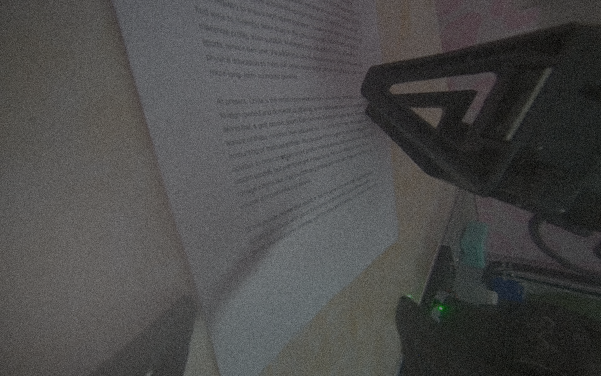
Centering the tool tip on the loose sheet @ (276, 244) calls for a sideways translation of 0.010 m to the left.
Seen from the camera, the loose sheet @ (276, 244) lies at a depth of 0.130 m.
